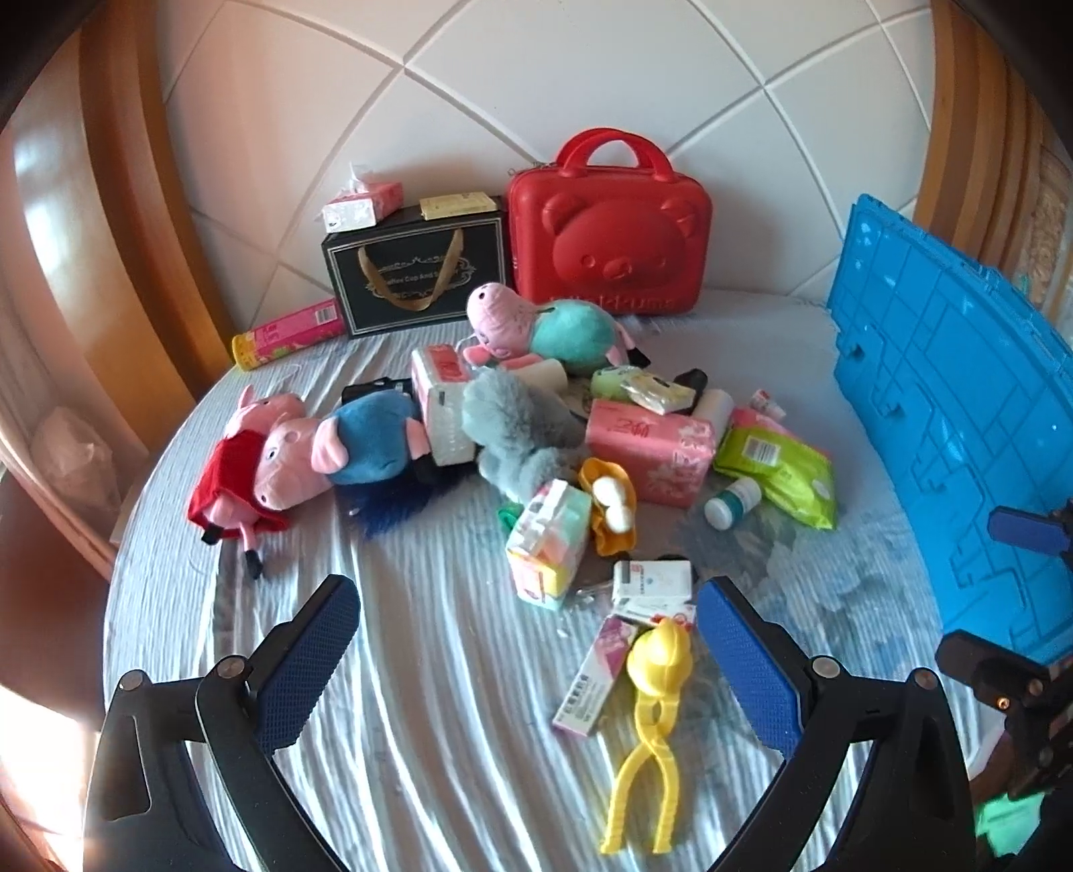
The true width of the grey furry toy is 4.2 inches.
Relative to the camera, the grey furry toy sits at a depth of 13.5 inches.
